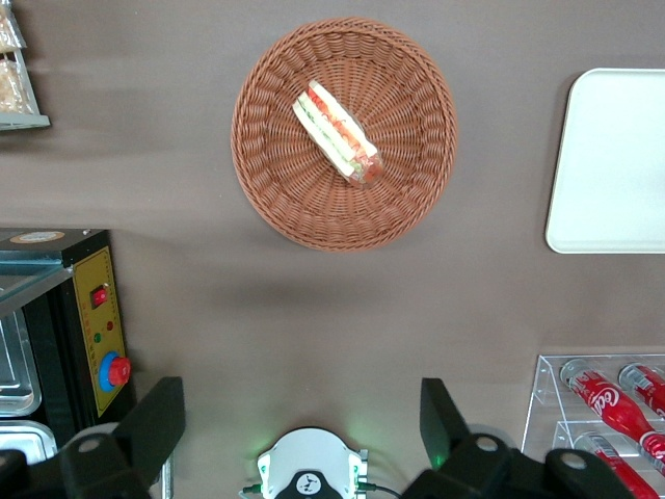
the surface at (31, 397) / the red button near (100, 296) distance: 15.1 cm.
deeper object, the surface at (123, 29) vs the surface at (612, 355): The surface at (612, 355).
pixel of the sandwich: (335, 134)
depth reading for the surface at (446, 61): 54.9 cm.
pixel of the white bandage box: No white bandage box visible.
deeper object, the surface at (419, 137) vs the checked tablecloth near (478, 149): Not visible.
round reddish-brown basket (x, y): (416, 187)
